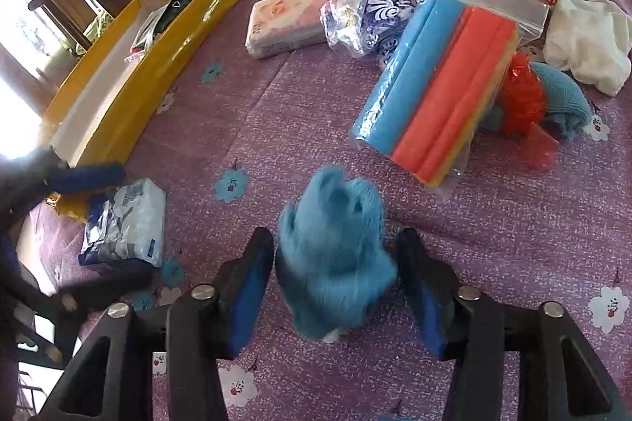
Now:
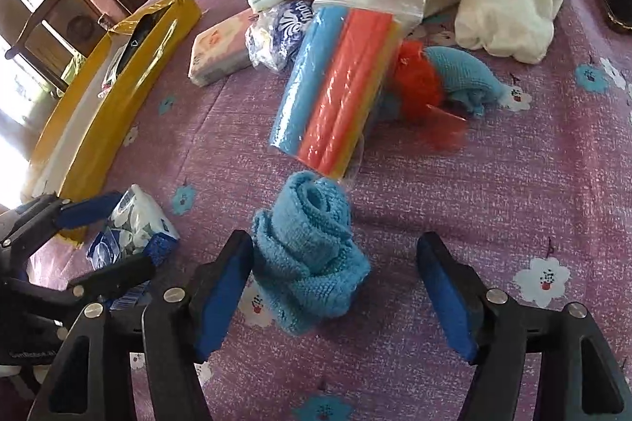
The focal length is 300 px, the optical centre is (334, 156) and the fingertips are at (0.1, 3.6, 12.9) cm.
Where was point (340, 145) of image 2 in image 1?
[447, 152]
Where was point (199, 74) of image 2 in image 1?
[258, 44]
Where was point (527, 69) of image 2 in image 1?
[605, 100]
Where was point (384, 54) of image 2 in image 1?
[504, 61]
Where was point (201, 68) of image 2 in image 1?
[263, 38]
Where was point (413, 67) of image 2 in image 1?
[522, 81]
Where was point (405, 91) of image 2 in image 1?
[512, 103]
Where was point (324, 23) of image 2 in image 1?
[437, 15]
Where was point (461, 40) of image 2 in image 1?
[549, 59]
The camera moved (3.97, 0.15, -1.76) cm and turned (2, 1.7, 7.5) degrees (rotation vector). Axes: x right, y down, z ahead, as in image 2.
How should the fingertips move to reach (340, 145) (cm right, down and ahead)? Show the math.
Match in image 1: (447, 152)
Lens distortion: small
Without the rotation = (447, 152) rotated by (-2, -1.7, -7.5) degrees = (436, 148)
Parallax in x = 436 - 340 = 96 px
Pixels from centre = 436 - 334 = 102 px
Depth = (focal length * move right - pixels from centre * move ahead) / parallax = (300 * 3.97 - 102 * (-1.76)) / 96 = (1191 - (-179.52)) / 96 = 1370.52 / 96 = 14.3 cm
Right of the camera = (x - centre x) * depth / focal length = (340 - 334) * 14.3 / 300 = 0.3 cm
Down from the camera = (y - centre y) * depth / focal length = (145 - 156) * 14.3 / 300 = -0.5 cm
From the fingertips = (right, down, depth) - fingertips = (0.3, -0.5, 14.3) - (0.1, 3.6, 12.9) = (0.2, -4.1, 1.4) cm
Between the fingers? no
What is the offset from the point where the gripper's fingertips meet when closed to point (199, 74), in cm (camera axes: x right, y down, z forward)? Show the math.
Match in image 1: (258, 44)
Lens distortion: too large to triangulate
Estimated depth ~ 21.9 cm
Right of the camera ~ -10.9 cm
Down from the camera ~ -6.6 cm
From the fingertips = (right, down, depth) - fingertips = (-10.9, -6.6, 21.9) - (0.1, 3.6, 12.9) = (-11.0, -10.2, 9.0) cm
Between the fingers? no
